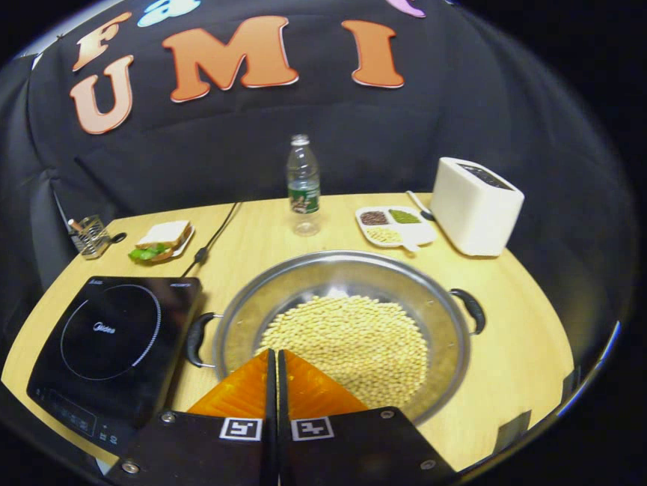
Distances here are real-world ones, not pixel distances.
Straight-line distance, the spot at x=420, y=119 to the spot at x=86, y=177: 1.18 meters.
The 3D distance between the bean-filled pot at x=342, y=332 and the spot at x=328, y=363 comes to 0.05 meters.
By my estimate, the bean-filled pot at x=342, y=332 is 0.29 meters from the camera.
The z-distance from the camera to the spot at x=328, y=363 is 0.25 meters.
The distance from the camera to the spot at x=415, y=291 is 0.30 meters.
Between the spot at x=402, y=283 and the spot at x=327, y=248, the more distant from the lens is the spot at x=327, y=248.
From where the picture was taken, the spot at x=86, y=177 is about 0.51 meters away.
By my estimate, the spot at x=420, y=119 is 0.62 meters from the camera.
